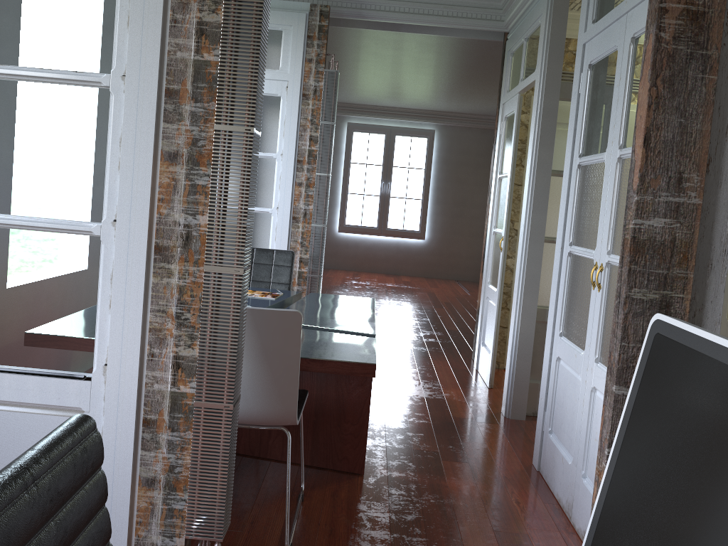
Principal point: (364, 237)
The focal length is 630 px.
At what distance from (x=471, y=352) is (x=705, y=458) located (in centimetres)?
536

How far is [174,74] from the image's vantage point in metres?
1.78

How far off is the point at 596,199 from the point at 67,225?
7.04ft

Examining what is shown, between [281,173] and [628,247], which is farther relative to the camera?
[281,173]

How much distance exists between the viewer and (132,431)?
1856 mm

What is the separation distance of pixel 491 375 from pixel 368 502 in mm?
2139

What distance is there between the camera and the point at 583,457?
266 cm

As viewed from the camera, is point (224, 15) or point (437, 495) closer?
point (224, 15)

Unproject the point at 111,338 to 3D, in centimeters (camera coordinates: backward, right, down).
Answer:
(-184, -74, 30)

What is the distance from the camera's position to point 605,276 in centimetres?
261

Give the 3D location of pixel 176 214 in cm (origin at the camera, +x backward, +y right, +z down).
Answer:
(-180, -54, -7)

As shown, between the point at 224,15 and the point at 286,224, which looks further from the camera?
the point at 286,224

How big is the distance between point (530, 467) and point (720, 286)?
1.89 metres

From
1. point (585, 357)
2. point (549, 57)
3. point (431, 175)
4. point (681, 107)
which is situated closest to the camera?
point (681, 107)

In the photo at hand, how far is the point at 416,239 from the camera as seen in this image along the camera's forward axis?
11499 mm

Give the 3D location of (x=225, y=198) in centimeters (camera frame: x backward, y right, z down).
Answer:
(-177, -39, -11)

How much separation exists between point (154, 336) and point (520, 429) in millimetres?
2724

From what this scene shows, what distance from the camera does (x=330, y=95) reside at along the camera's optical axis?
4840 mm

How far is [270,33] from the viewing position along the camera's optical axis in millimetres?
5206

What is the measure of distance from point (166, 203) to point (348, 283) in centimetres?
804

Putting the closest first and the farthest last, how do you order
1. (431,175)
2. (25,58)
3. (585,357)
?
(25,58), (585,357), (431,175)

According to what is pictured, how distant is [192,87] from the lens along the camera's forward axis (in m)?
1.78

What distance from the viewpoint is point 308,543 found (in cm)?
239
